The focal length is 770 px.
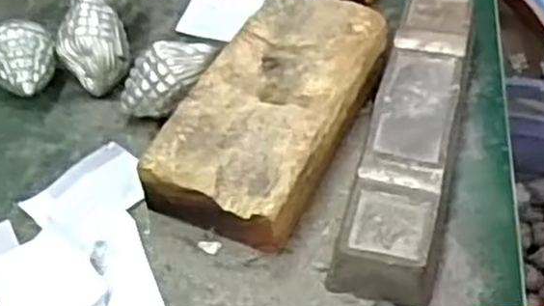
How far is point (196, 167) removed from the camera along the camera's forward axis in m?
0.431

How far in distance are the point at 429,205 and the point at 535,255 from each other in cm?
90.9

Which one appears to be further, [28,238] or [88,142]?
[88,142]

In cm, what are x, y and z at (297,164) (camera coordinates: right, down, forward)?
(1.4, 0.6, 42.8)

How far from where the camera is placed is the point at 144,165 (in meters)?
0.432

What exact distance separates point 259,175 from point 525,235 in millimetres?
959

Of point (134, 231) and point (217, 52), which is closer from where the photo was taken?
point (134, 231)

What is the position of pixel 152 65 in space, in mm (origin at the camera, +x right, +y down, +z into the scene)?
(-74, -55, 488)

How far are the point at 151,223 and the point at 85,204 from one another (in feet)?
0.139

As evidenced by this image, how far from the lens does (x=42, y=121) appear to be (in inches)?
20.49

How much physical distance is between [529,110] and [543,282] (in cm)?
27.7

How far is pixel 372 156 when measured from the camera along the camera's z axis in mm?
441

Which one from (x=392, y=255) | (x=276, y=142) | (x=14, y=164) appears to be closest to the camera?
(x=392, y=255)

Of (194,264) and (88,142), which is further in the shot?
(88,142)

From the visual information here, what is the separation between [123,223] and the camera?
17.76 inches

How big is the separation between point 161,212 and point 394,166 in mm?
139

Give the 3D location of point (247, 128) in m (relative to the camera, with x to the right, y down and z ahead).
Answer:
(-0.014, -0.014, 0.449)

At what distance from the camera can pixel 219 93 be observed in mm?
468

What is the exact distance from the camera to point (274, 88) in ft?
1.652

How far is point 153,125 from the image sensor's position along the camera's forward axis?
0.511m

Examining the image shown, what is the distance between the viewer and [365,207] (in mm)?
417

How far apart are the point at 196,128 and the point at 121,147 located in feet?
0.238

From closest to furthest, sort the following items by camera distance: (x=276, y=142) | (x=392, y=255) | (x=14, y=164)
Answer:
1. (x=392, y=255)
2. (x=276, y=142)
3. (x=14, y=164)
